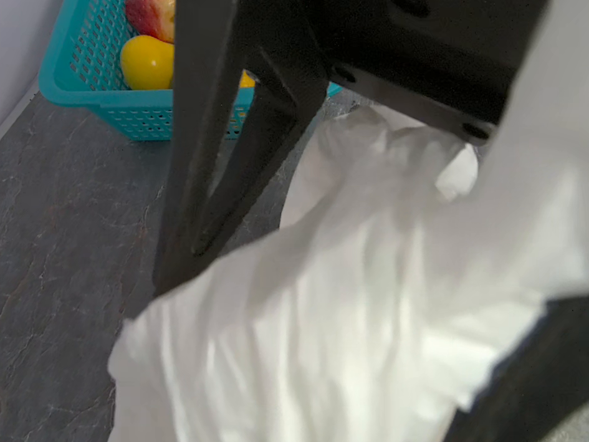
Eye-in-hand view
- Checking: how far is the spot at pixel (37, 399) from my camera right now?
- about 34 cm
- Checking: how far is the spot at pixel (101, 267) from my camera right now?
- about 38 cm
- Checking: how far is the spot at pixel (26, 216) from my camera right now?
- about 40 cm
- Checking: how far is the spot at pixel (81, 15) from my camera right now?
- about 38 cm
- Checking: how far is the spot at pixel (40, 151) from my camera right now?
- about 43 cm
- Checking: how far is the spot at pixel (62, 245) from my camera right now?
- about 39 cm
